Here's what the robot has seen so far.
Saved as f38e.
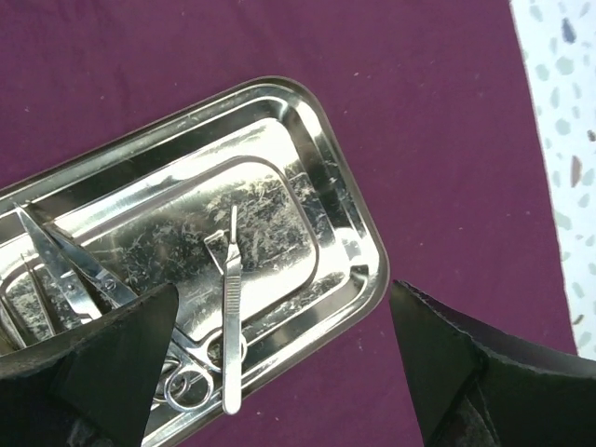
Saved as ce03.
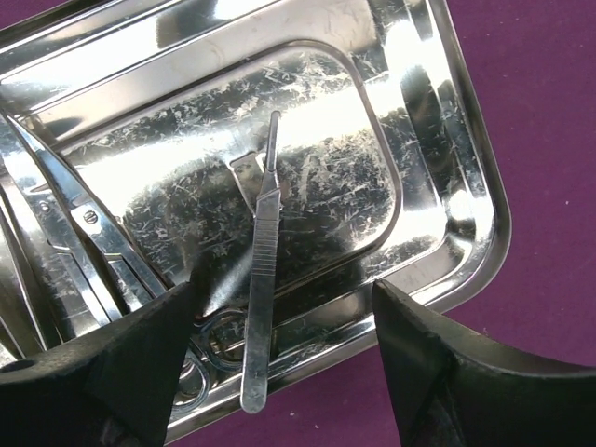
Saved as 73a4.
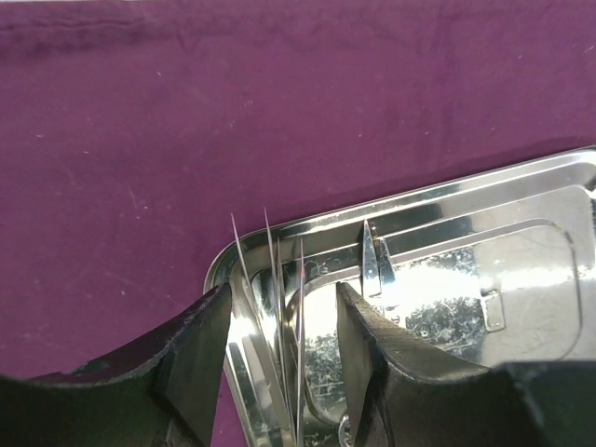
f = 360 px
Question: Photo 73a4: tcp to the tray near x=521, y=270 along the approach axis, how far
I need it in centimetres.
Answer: 4

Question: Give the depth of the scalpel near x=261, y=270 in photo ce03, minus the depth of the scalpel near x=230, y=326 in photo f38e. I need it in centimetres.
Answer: -7

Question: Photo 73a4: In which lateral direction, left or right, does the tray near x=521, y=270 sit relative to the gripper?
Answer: right

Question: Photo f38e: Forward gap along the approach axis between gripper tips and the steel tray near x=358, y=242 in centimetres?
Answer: 7

